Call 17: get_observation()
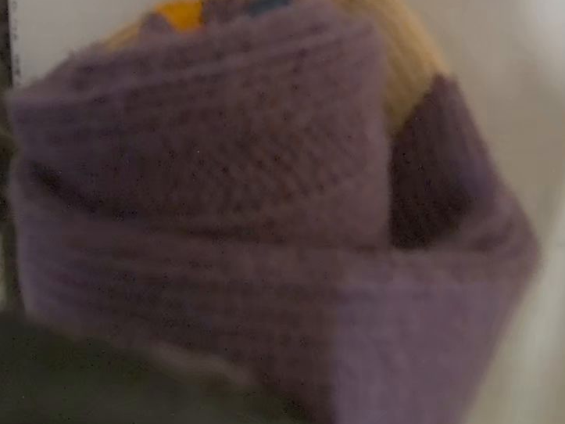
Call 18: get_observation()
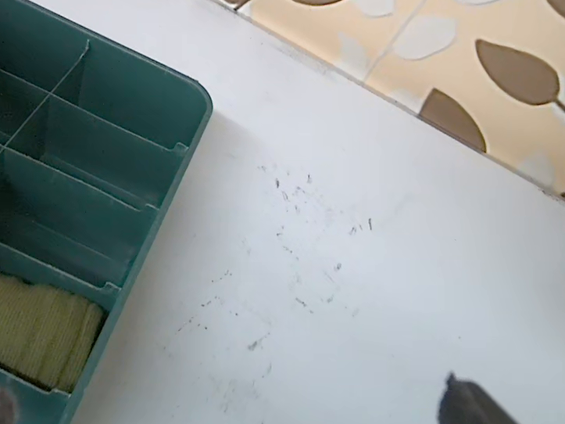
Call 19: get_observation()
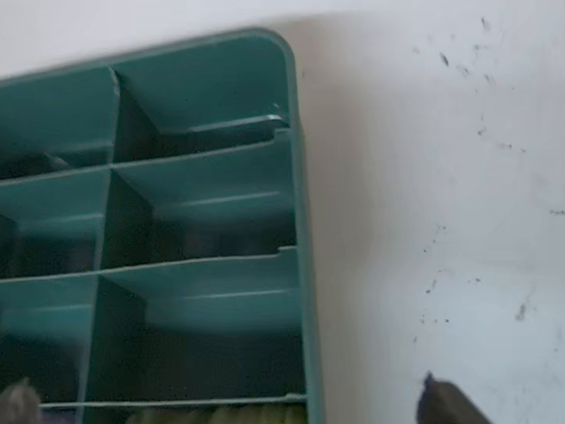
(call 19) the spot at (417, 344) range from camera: 30.9 centimetres
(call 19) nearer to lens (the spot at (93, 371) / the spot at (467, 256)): The spot at (93, 371)
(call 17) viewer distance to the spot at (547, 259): 9.8 centimetres
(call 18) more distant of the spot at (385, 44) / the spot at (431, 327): The spot at (385, 44)
